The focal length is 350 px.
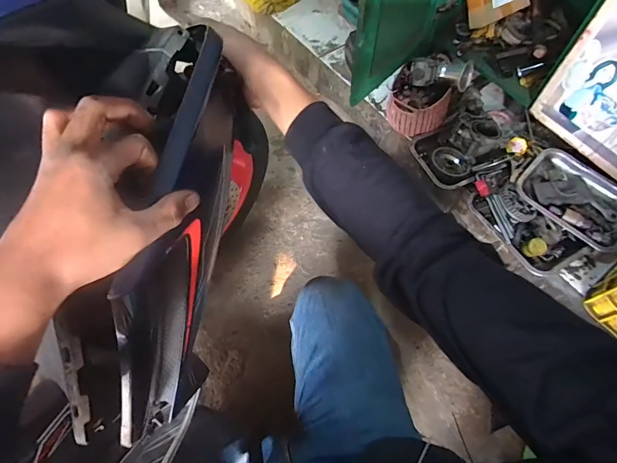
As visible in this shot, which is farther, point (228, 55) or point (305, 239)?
point (305, 239)

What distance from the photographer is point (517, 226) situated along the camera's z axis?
2.852 feet

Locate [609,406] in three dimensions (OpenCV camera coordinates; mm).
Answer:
(187, 109, 221)

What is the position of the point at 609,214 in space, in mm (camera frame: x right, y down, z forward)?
(724, -41, 856)

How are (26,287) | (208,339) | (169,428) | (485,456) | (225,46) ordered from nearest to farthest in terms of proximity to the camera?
1. (26,287)
2. (225,46)
3. (485,456)
4. (169,428)
5. (208,339)

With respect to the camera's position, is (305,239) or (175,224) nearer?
(175,224)

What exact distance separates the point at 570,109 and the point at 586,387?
890mm

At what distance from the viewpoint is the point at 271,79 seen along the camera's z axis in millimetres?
389

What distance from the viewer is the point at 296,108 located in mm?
382

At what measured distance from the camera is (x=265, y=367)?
2.801ft

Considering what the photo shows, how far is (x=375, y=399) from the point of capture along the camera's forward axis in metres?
0.59

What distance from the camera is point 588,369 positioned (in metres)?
0.23

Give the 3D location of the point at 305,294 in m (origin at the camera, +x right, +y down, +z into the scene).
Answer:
(-0.006, 0.125, 0.709)

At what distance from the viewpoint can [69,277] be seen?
0.22 m

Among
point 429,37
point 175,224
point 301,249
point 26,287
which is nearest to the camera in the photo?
point 26,287

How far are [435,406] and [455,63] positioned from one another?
3.239ft

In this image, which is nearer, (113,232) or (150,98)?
(113,232)

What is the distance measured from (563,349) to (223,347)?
2.579 feet

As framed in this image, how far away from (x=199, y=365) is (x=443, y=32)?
3.787ft

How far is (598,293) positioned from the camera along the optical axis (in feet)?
2.50

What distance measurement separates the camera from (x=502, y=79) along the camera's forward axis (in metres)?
1.02

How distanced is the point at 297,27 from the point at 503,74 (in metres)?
0.71

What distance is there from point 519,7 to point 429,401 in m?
1.09
